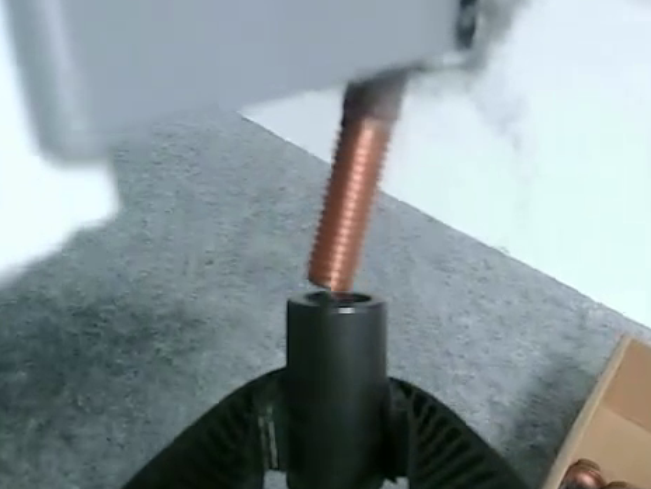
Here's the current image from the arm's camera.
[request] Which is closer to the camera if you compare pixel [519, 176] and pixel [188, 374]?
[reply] pixel [188, 374]
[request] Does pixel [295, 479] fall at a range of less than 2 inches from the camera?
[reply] no
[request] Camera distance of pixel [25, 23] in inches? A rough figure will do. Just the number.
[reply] 2
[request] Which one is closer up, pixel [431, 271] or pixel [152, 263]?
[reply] pixel [152, 263]
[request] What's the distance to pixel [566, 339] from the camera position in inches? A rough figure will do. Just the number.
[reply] 16
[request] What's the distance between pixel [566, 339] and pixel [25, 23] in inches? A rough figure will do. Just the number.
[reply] 16
